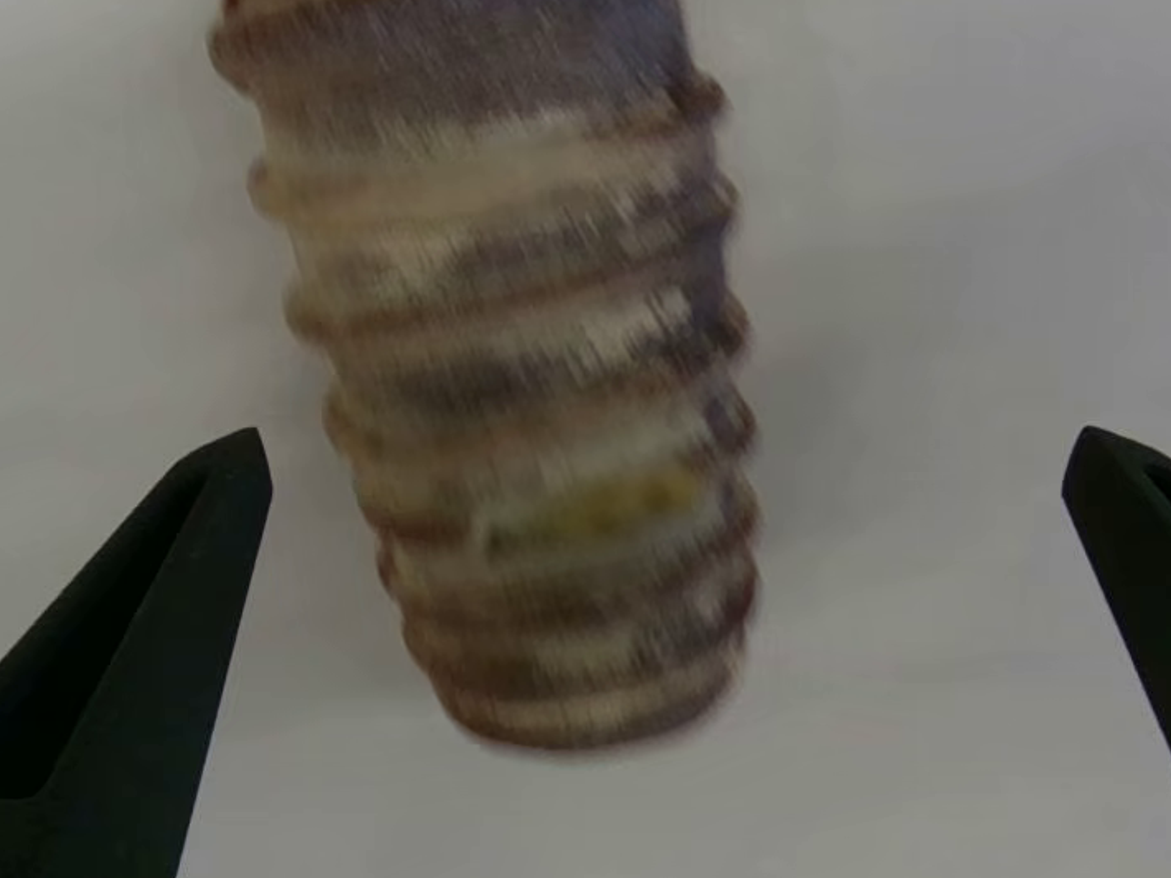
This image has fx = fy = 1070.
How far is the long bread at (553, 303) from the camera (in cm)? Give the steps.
True size ~ 6.2 cm
Opposite edges: (311, 345), (729, 274)
Size in the image = sqrt((729 - 311)**2 + (345 - 274)**2) = 424 px
Depth = focal length * true size / size in the image = 1070 * 6.2 / 424 = 15.6 cm
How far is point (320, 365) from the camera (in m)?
0.19
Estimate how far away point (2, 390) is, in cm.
19.0
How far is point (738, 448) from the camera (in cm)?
17.0
